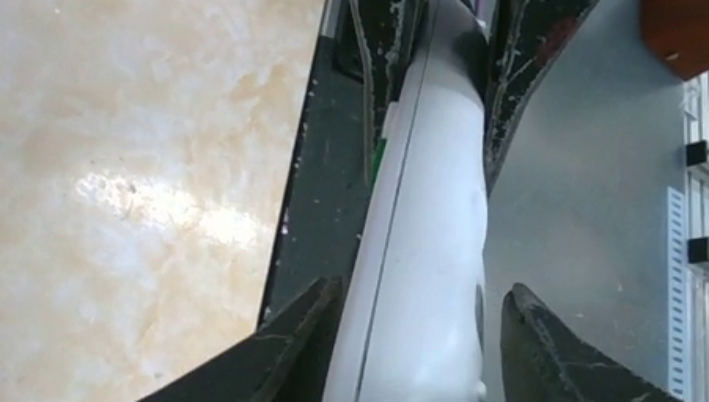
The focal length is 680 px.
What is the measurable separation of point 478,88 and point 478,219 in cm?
3.6

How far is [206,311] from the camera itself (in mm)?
408

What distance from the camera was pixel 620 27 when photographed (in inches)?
30.56

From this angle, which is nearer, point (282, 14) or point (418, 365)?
point (418, 365)

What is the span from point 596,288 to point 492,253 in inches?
5.86

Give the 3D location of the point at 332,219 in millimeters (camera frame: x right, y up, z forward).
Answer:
(-14, -12, 471)

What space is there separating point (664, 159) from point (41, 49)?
26.20 inches

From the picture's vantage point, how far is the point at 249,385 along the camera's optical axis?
0.090m

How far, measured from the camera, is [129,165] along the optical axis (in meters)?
0.400

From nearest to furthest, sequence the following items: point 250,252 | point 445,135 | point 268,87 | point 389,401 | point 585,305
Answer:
point 389,401 → point 445,135 → point 250,252 → point 268,87 → point 585,305

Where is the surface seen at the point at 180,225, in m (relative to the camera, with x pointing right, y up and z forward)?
(-0.102, -0.014, 0.410)

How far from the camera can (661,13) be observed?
0.801 metres

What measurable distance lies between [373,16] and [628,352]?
0.614 metres

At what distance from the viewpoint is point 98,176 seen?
1.274ft

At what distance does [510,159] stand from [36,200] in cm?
38.7

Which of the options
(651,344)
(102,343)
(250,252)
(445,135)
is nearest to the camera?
(445,135)

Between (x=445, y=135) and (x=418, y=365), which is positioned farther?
(x=445, y=135)

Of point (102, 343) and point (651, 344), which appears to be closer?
point (102, 343)

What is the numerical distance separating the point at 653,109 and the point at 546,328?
2.483 feet

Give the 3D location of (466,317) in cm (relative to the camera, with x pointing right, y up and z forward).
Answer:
(1.7, -1.8, 10.2)

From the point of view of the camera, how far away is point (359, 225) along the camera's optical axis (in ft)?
1.586

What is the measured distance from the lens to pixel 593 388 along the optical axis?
8.7cm

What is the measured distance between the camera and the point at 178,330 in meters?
0.396
